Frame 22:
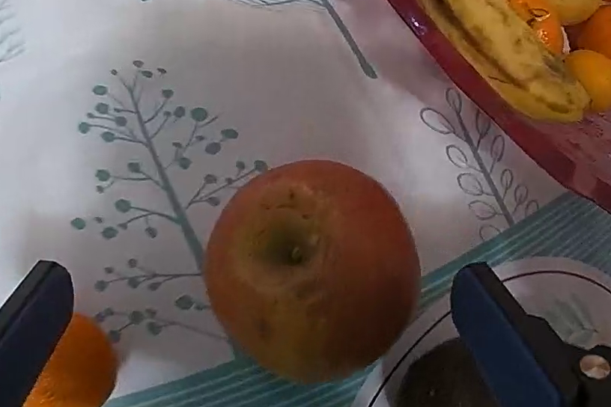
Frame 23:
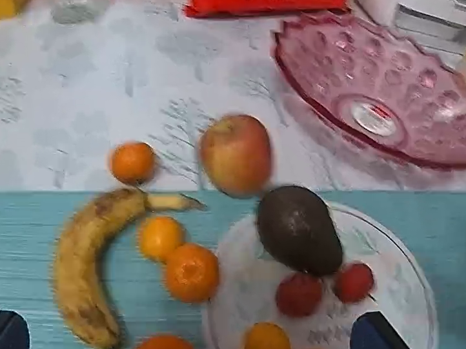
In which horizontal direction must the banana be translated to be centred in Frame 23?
Right.

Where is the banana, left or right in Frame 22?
Right.

